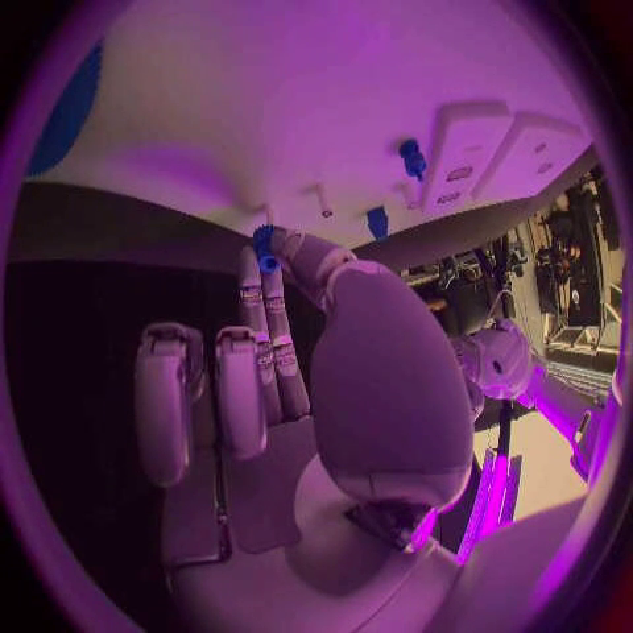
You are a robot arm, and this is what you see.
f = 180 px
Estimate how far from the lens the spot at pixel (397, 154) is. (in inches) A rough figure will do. 4 inches.
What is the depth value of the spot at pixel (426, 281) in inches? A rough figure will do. 51 inches.
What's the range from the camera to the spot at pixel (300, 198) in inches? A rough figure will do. 5 inches.
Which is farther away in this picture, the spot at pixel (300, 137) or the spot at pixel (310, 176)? The spot at pixel (310, 176).
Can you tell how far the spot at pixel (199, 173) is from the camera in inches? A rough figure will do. 3 inches.
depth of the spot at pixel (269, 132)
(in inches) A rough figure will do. 3 inches.
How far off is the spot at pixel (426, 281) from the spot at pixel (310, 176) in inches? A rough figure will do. 61 inches.
